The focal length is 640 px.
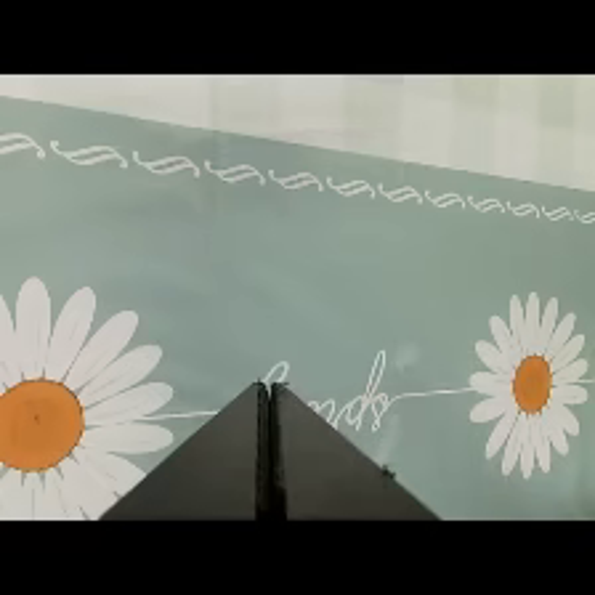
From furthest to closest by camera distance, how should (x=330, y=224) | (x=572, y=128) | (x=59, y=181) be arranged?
(x=572, y=128)
(x=330, y=224)
(x=59, y=181)

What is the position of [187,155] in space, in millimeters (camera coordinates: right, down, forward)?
(-41, -70, 293)

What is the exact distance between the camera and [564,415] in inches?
17.22

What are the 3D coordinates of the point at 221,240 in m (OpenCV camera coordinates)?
(-0.026, -0.032, 0.302)

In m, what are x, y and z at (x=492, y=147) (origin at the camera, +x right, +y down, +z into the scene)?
(0.134, -0.100, 0.396)

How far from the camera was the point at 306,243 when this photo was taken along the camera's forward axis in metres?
0.327

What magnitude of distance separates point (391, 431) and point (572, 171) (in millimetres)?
227

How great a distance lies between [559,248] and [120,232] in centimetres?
30.0

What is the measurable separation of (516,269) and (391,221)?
107 mm

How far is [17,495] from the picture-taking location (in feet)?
0.842

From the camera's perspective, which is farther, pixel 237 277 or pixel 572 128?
pixel 572 128

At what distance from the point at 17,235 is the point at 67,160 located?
38 mm

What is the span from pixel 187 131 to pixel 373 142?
0.109 metres

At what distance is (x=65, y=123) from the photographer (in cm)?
26.5

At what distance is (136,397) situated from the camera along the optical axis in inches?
11.08

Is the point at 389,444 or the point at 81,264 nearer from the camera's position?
the point at 81,264

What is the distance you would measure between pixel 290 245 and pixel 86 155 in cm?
10.7

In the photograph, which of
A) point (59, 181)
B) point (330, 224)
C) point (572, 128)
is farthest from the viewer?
point (572, 128)

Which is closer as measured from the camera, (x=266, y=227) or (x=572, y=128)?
(x=266, y=227)

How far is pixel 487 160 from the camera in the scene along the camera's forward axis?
1.294 ft

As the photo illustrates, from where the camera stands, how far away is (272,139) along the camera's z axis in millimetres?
316

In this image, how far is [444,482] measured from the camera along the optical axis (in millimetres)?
381

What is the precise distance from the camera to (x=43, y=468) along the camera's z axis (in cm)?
26.2
